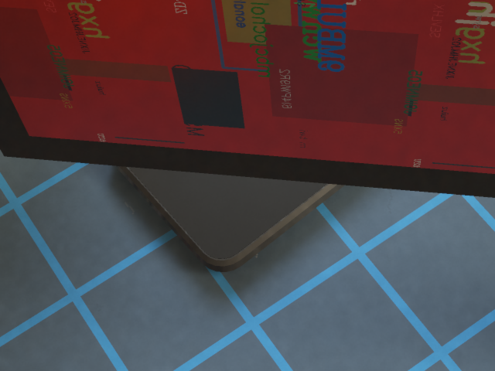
Prompt: What's the depth of the surface at column 143, row 93 in this frame?
Response: About 7.6 inches.

Prompt: Not the pixel distance, the real one: how far is the surface at column 368, row 21 from the surface at column 83, row 125?
Response: About 2.8 inches.

Prompt: The surface at column 451, row 148 vs the surface at column 368, row 21: is the first one farther from the camera?
Response: Yes.

Prompt: Give me the depth of the surface at column 122, row 271.
Response: About 13.9 inches.

Prompt: Does the surface at column 452, row 206 fall at a range of less than 30 inches from the camera?
Response: Yes.

Prompt: i need the depth for the surface at column 83, row 125
Response: About 8.2 inches.

